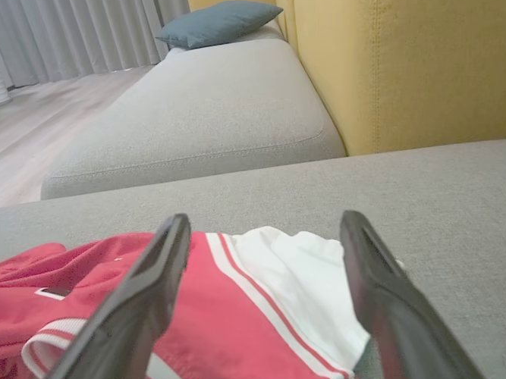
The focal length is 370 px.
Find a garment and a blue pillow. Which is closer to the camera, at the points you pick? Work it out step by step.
Garment: pixel (261, 343), depth: about 18.1 cm
Blue pillow: pixel (220, 23), depth: about 162.4 cm
Compare the depths: 18.1 < 162.4
Closer: garment
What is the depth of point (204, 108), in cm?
74.2
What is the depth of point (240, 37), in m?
1.737
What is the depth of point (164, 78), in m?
1.083
